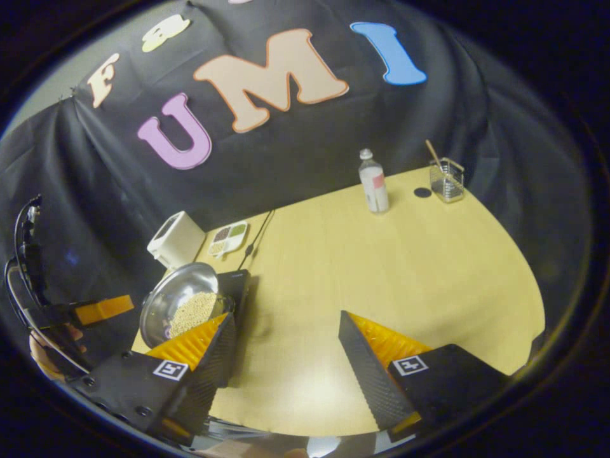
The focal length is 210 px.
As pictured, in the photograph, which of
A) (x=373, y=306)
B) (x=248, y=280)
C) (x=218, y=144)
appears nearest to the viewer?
(x=373, y=306)

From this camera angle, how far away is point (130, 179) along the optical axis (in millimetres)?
572

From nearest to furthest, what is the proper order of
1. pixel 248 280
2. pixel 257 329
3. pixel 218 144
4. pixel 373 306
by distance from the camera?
pixel 373 306 → pixel 257 329 → pixel 248 280 → pixel 218 144

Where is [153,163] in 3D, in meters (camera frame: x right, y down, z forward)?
(-0.540, -0.277, 0.551)

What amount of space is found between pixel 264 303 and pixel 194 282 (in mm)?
176

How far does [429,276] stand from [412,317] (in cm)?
10.2

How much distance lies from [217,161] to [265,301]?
500mm

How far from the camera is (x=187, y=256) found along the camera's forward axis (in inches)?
26.69

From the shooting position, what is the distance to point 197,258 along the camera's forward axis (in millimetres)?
702

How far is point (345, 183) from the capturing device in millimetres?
685

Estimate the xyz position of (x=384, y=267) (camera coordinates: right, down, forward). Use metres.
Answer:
(0.170, 0.090, 0.402)

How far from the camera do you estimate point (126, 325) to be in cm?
54.3

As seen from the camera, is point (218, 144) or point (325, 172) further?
point (325, 172)

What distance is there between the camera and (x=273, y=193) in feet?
2.297

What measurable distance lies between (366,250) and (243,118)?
0.518 meters

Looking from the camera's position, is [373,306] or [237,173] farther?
[237,173]

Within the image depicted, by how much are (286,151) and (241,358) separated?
0.630 meters

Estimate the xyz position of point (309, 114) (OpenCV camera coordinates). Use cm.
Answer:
(2.2, -36.2, 48.9)

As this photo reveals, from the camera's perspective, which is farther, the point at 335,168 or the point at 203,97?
the point at 335,168

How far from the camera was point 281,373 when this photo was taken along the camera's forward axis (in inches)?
10.93

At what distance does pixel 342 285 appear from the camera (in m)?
0.406

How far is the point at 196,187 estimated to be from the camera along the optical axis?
0.654 metres

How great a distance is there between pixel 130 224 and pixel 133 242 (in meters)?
0.105
